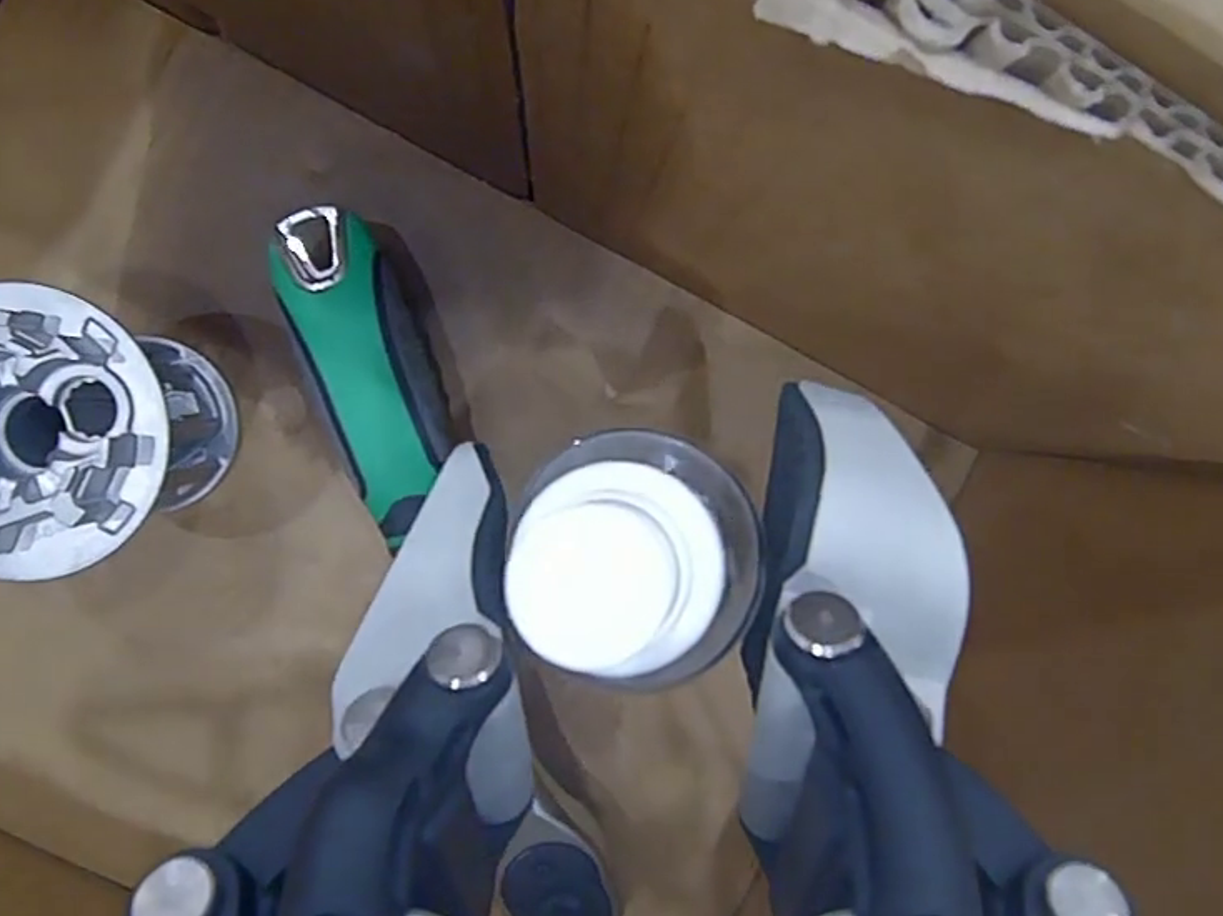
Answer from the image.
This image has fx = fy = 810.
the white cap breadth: 26 mm.
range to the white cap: 94 mm.
